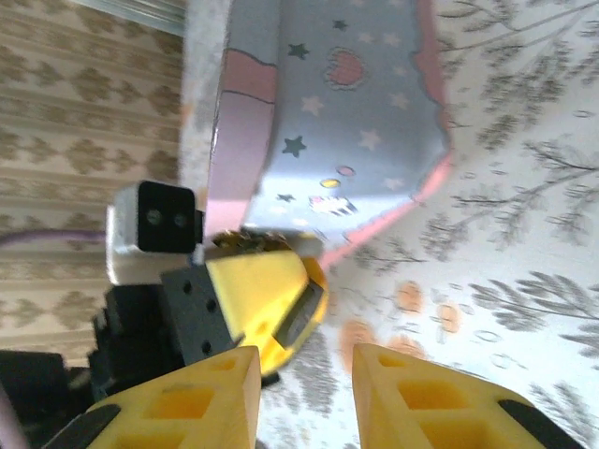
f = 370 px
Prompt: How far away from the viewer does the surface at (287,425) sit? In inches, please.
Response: 12.2 inches from the camera.

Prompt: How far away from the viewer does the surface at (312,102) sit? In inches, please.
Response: 4.0 inches from the camera.

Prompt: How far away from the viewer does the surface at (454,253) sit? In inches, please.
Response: 7.2 inches from the camera.

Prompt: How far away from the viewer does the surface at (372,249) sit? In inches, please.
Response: 9.2 inches from the camera.

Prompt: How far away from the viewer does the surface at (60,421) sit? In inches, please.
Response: 7.1 inches from the camera.

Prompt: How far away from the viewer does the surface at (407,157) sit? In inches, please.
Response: 4.3 inches from the camera.

